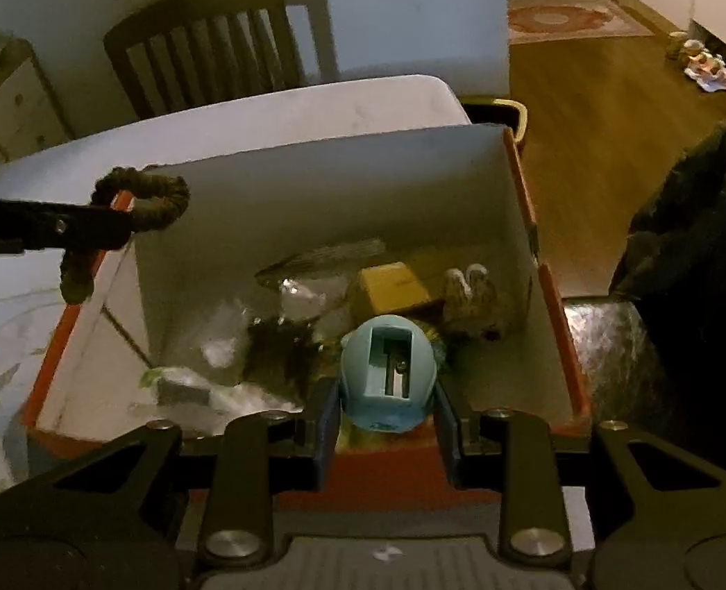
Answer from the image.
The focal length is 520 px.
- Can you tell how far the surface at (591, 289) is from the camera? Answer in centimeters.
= 127
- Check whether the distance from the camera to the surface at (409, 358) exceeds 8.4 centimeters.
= Yes
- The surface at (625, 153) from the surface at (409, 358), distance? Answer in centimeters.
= 177
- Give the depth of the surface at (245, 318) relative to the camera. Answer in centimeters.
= 37
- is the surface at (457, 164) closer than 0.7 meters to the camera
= Yes
